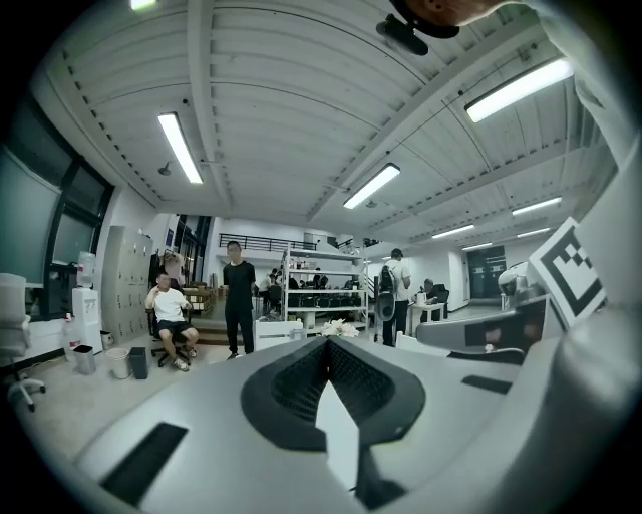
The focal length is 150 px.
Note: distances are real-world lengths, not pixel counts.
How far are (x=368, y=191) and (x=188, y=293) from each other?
4.313m

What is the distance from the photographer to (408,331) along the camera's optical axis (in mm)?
3129

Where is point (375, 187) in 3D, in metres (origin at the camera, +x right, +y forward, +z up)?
(0.728, 1.954, 1.040)

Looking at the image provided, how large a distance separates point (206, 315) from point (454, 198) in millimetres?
6009

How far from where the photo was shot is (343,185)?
222.3 cm

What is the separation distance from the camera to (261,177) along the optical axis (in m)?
2.260

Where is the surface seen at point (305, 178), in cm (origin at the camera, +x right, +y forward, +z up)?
(-30.3, 225.6, 133.7)

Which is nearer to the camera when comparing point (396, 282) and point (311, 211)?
point (396, 282)

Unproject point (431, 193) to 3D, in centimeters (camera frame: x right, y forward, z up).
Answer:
(212.1, 246.4, 133.1)

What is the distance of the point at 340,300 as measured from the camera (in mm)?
3421

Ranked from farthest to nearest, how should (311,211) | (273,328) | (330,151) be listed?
(311,211), (330,151), (273,328)

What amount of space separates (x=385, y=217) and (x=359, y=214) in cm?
73.0

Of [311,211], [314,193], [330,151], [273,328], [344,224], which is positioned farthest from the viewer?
[344,224]

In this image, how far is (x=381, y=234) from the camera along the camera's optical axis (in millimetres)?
4566

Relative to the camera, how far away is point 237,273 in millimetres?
1840

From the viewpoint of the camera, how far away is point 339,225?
4.109 meters

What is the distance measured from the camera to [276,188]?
2614 millimetres

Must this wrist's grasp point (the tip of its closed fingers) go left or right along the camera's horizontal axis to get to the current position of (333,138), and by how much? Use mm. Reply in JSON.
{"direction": "right", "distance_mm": 106}

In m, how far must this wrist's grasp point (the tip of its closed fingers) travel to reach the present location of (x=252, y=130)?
2.208

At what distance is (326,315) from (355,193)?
301.1 cm

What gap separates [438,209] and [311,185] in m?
2.933

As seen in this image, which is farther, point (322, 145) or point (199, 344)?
point (199, 344)

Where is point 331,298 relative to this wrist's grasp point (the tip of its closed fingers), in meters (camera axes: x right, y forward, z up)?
(0.157, 3.215, -0.801)

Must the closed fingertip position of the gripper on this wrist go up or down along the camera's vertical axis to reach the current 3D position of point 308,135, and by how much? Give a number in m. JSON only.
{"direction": "up", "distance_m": 1.573}

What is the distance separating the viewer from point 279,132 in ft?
4.724

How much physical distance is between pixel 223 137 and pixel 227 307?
224.5 centimetres
